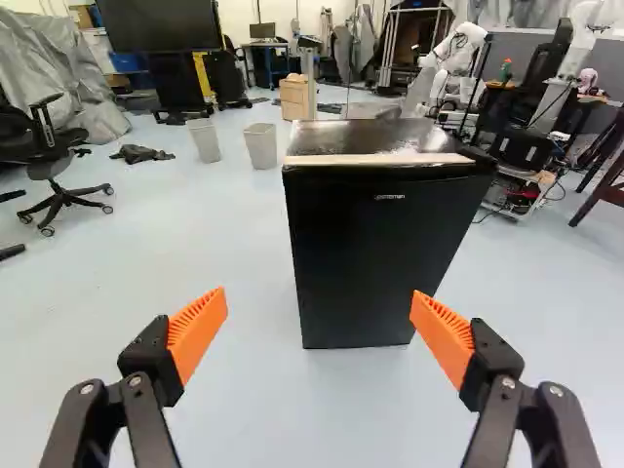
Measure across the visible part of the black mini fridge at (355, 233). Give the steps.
Actual size ≈ 46.2 cm
Endpoints: (289, 236), (468, 228)
Size in pixels = √((468 - 289)² + (236 - 228)²) = 179 px
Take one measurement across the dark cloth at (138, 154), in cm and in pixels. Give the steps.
Actual size ≈ 70.6 cm
Endpoints: (112, 154), (174, 154)
Size in pixels = 174 - 112 = 62 px
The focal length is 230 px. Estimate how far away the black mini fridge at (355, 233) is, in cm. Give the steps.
Depth = focal length · actual size / size in pixels = 230 · 46.2 / 179 = 59.4 cm
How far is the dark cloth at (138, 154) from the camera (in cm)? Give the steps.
Depth = focal length · actual size / size in pixels = 230 · 70.6 / 62 = 261.9 cm
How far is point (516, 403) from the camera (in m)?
0.096
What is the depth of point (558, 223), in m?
1.689
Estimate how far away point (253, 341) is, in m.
1.003
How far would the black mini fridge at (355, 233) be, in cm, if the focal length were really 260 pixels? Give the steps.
Depth = focal length · actual size / size in pixels = 260 · 46.2 / 179 = 67.1 cm
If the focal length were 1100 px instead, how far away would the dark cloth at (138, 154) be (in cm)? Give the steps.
Depth = focal length · actual size / size in pixels = 1100 · 70.6 / 62 = 1252.6 cm
